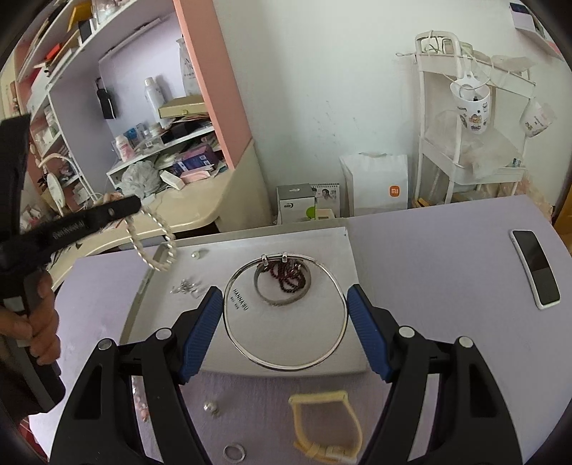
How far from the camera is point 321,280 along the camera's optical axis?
248mm

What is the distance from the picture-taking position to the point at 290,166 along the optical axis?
79.8 centimetres

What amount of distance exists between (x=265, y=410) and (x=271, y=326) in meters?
0.092

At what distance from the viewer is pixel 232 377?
0.605 ft

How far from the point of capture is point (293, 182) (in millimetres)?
843

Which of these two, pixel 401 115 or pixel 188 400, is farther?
pixel 401 115

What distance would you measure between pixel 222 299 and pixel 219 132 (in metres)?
0.475

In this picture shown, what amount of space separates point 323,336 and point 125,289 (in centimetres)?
33.3

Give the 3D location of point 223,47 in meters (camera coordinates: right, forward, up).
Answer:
(-0.187, 0.470, 0.559)

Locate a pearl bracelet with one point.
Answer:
(152,240)

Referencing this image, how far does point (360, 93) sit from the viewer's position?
58.2 cm

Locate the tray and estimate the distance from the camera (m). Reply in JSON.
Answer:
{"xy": [336, 361], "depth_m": 0.177}

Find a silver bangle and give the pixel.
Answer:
(286,364)

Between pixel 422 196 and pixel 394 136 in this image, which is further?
pixel 422 196

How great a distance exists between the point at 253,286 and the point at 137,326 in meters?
0.179

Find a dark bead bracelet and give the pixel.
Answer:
(291, 277)

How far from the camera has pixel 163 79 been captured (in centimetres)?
53.6

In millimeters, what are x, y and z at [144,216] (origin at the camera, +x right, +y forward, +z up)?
(-367, 490, 41)

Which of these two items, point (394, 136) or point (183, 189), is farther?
point (394, 136)

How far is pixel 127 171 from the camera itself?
0.517 metres

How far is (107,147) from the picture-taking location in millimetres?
645
